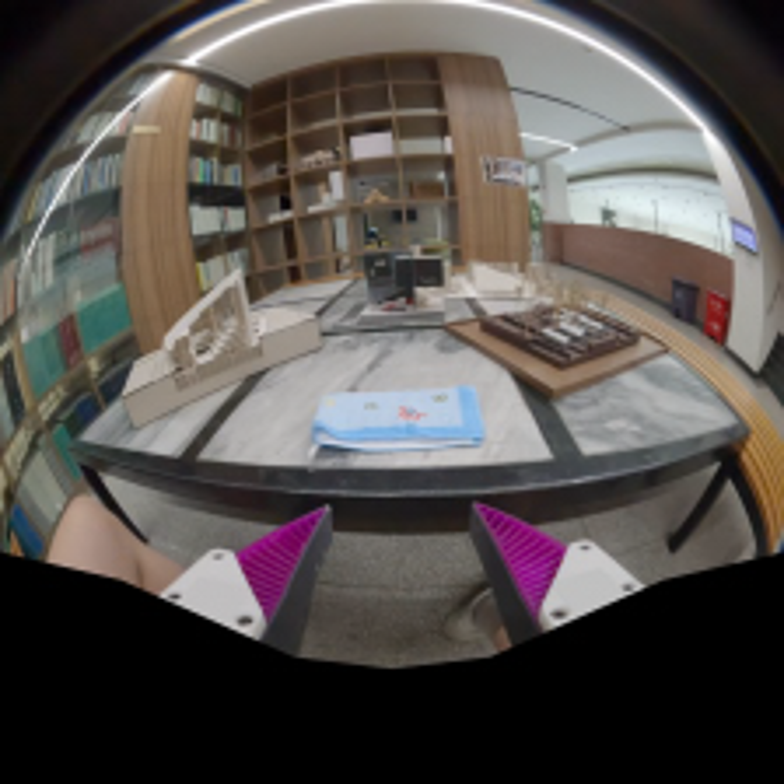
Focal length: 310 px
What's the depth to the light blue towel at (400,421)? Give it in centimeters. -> It's roughly 44.7 centimeters from the lens.
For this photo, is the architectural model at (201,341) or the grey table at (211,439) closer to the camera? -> The grey table is closest.
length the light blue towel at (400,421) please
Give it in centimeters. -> Roughly 25.1 centimeters at its longest.
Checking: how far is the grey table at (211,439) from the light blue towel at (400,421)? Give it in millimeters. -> Approximately 333 millimeters.
